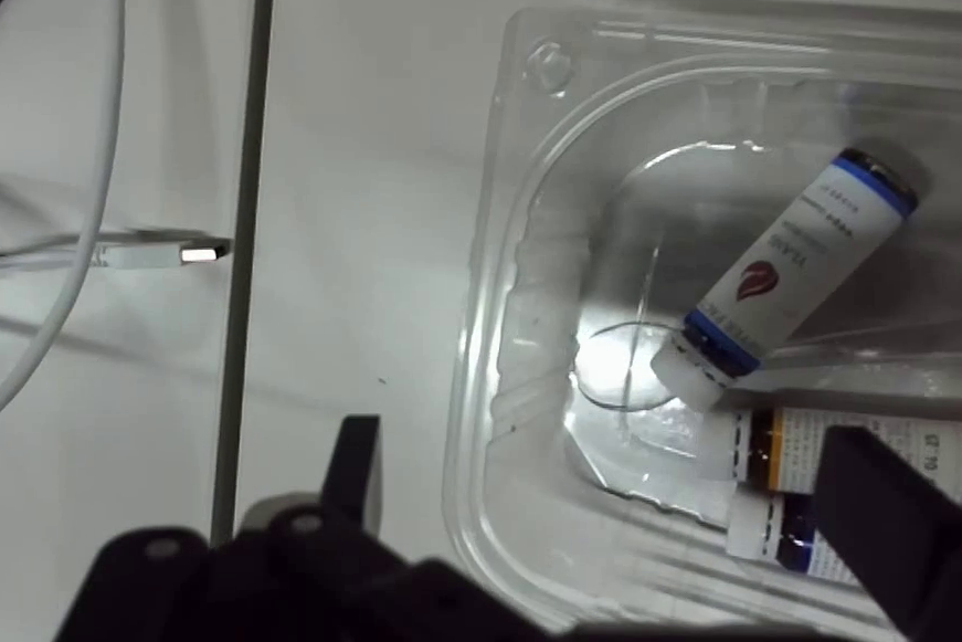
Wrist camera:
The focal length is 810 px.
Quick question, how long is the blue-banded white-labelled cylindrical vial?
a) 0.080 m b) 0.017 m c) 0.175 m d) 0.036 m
a
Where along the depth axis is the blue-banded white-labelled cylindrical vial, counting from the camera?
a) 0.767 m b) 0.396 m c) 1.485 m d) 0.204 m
d
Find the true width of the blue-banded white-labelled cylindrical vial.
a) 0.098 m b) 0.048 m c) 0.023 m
c
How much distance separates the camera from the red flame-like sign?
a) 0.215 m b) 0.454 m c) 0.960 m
a
